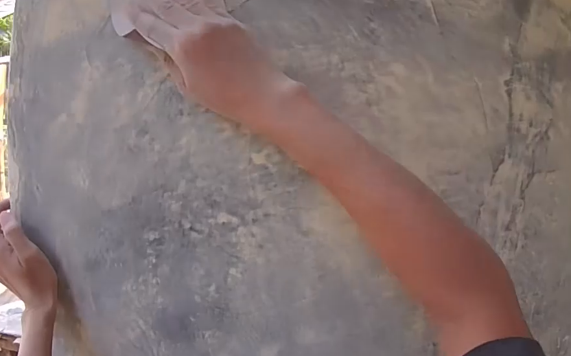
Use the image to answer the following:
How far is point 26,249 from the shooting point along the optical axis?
32.6 centimetres

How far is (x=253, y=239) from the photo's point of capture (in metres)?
0.384

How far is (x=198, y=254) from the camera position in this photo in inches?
15.12

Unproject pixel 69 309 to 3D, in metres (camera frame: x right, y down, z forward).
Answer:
(-0.248, 0.142, 0.388)

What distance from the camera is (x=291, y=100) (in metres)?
0.295

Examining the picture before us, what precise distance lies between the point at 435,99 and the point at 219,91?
204 millimetres

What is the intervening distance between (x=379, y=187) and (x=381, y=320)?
0.686 ft

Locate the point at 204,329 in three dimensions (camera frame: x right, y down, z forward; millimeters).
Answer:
(-88, 164, 405)

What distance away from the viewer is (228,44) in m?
0.293

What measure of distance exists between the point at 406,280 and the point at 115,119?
0.932 ft

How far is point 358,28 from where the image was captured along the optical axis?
33.9 cm

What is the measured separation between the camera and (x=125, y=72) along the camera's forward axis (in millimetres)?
333

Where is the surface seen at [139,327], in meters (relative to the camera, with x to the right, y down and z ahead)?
(-0.164, 0.164, 0.400)

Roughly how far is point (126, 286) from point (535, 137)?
47.2cm

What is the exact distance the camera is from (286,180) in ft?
1.216

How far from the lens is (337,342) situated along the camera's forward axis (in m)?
0.417
